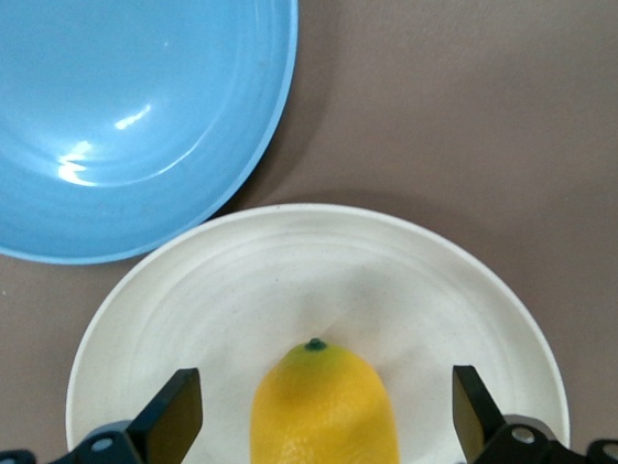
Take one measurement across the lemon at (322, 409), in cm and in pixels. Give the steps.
Physical size: about 5.6 cm
Edge pixels: (252, 409), (391, 409)
Apparent size = 391 - 252 = 139 px
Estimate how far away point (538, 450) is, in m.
0.098
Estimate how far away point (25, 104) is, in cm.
18.4
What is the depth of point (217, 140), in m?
0.179
